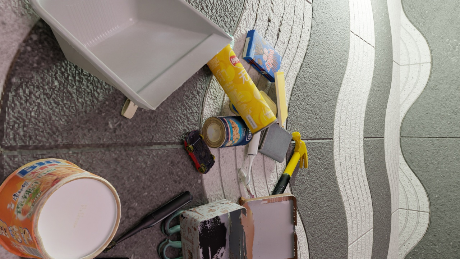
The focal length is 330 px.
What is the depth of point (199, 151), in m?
0.726
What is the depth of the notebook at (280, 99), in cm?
96.2
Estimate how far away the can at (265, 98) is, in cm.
86.2
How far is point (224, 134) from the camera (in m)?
0.751
